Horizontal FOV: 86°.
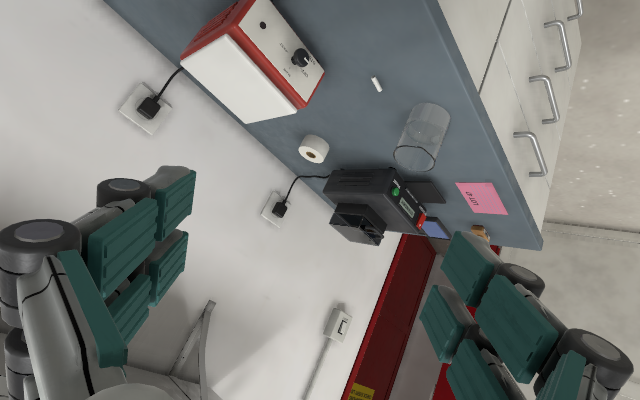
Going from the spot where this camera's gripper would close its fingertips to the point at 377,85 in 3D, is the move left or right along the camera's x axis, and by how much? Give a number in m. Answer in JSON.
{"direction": "right", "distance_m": 0.099}

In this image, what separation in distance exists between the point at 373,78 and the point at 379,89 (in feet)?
0.081

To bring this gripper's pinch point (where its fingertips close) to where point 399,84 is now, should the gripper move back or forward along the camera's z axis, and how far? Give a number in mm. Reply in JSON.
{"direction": "forward", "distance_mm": 425}

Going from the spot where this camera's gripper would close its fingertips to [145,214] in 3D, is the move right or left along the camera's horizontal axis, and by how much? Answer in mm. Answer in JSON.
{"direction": "left", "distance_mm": 50}

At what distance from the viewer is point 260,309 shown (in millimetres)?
1031

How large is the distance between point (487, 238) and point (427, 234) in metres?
0.185

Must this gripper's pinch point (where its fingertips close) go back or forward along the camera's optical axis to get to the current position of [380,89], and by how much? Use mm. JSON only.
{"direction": "forward", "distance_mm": 444}

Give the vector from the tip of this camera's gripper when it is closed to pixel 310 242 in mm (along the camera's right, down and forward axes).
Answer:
(-31, 119, 1014)

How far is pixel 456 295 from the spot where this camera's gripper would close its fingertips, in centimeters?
6.4

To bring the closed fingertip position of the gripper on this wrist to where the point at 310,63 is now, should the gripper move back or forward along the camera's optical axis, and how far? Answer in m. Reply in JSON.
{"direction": "forward", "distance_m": 0.429}

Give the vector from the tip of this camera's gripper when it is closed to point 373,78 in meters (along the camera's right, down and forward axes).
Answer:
(0.090, -0.226, 0.428)

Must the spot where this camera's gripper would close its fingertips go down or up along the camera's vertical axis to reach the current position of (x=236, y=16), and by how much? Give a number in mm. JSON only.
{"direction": "up", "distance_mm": 281}

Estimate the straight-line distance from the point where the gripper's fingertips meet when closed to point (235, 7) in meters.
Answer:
0.509

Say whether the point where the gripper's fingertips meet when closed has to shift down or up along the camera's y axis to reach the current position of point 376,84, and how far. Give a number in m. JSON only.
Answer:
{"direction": "up", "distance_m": 0.219}

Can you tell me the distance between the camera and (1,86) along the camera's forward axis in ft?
2.035

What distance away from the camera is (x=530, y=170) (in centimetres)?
79.9

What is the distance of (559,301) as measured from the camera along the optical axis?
78.98 inches

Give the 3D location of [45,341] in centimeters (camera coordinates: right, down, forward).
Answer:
(-4.6, 2.4, 5.8)

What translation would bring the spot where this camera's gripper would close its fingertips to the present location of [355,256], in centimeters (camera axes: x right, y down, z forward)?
(13.7, 19.3, 118.0)
